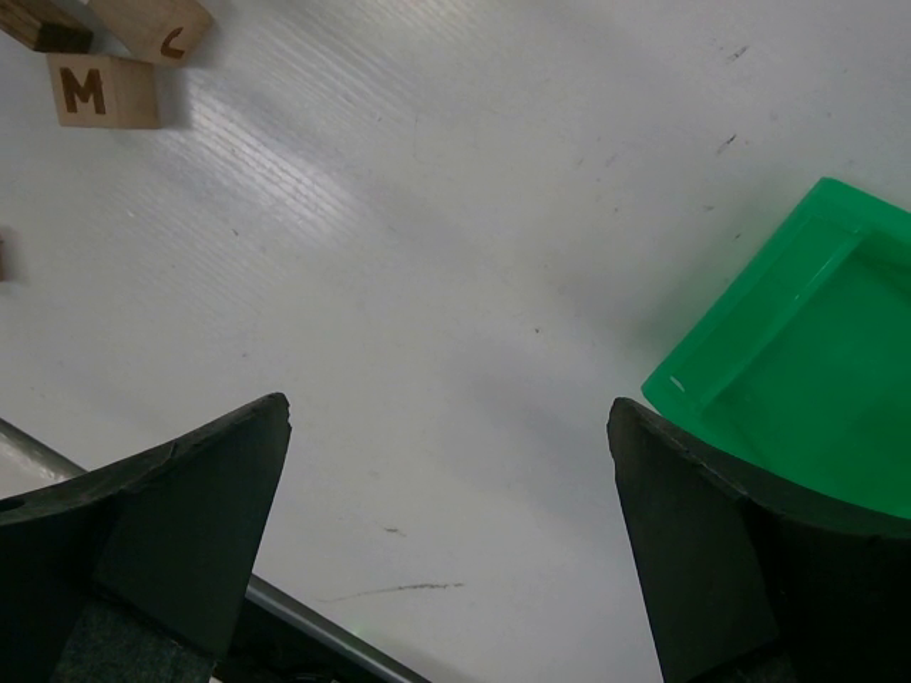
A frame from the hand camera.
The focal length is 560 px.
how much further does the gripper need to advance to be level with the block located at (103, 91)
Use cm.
15.5 centimetres

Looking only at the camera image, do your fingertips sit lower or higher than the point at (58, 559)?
higher

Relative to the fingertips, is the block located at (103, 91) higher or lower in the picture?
higher

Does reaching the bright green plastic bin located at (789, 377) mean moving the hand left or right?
right

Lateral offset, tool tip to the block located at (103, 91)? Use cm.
left 15.5 centimetres

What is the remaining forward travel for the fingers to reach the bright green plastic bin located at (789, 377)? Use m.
0.086 metres

